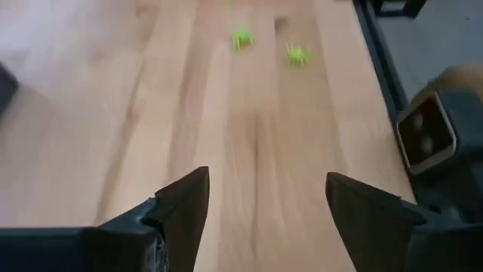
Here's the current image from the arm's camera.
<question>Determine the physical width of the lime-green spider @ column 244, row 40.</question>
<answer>24 mm</answer>
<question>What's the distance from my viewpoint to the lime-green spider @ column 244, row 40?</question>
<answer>264 mm</answer>
